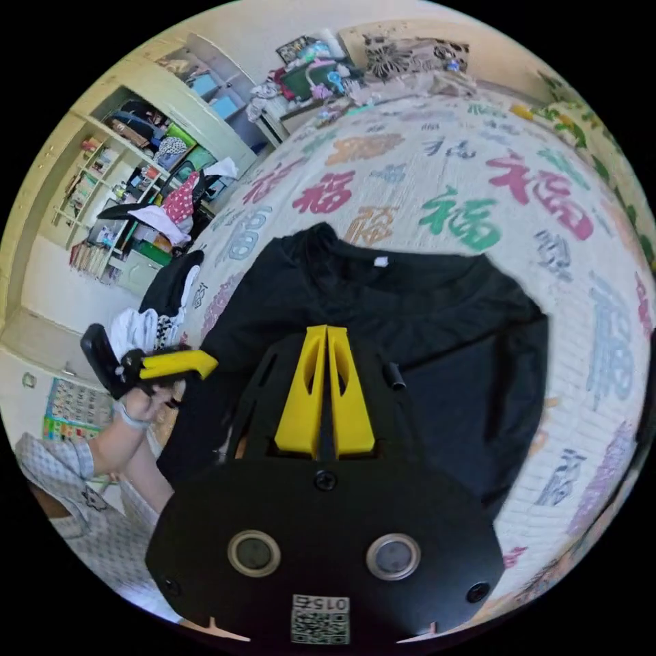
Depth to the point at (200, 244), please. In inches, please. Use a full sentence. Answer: The point at (200, 244) appears at a camera distance of 18.9 inches.
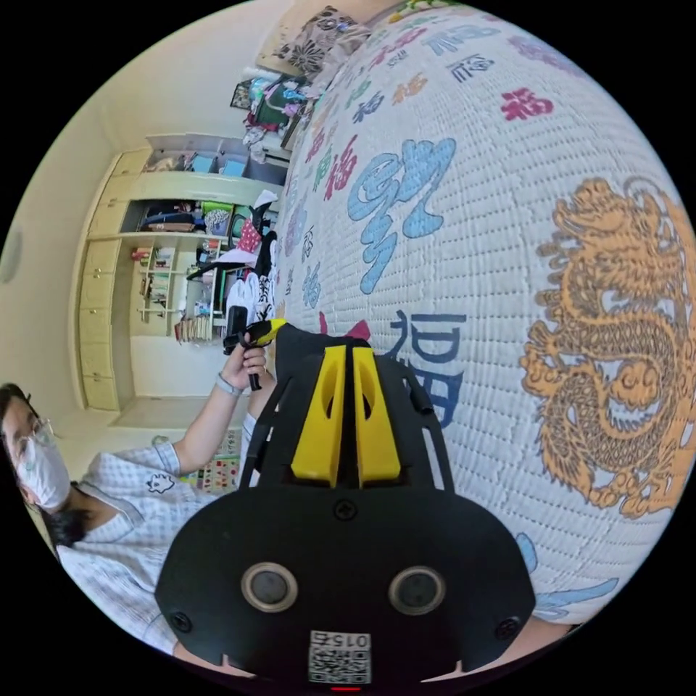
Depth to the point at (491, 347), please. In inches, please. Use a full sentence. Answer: The point at (491, 347) appears at a camera distance of 3.7 inches.
